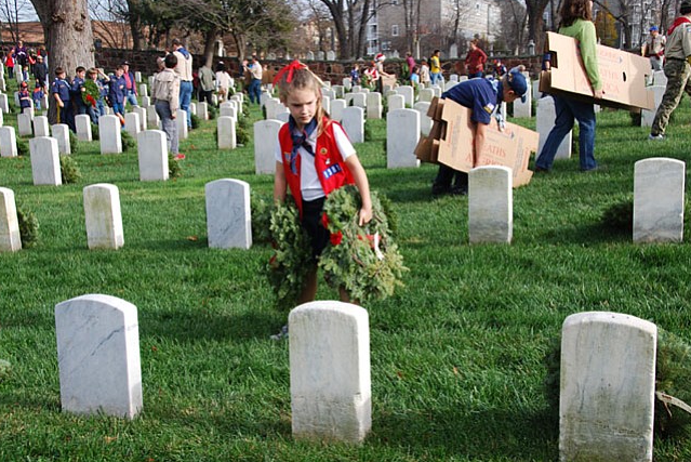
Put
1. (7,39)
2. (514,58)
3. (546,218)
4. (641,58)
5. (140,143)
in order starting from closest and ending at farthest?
(546,218) < (641,58) < (140,143) < (514,58) < (7,39)

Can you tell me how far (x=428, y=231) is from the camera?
767cm

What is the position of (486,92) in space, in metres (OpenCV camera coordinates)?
(1.54, -1.52, 8.79)

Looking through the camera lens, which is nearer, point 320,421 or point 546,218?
point 320,421

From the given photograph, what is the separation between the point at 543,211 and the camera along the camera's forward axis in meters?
7.99

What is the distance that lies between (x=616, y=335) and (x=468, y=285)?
2730mm

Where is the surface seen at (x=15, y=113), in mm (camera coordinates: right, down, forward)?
(-11141, -3982, 27139)

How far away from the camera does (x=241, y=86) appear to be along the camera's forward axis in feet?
111

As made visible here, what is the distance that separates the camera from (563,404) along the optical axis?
319 centimetres

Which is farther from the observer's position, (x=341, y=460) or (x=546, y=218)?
(x=546, y=218)

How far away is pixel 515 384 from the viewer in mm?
4057

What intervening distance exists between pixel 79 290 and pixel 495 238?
11.5ft

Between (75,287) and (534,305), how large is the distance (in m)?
3.63

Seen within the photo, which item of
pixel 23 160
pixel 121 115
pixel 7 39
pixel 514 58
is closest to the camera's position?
pixel 23 160

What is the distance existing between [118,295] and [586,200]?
4785mm

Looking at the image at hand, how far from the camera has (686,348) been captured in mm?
3367

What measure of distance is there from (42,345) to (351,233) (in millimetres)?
2109

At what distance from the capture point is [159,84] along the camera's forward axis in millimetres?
13881

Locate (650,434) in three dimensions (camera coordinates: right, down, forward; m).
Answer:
(1.18, 0.79, 3.11)

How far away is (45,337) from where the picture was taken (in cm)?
522

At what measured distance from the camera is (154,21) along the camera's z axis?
37604 millimetres

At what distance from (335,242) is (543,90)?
5.09 m
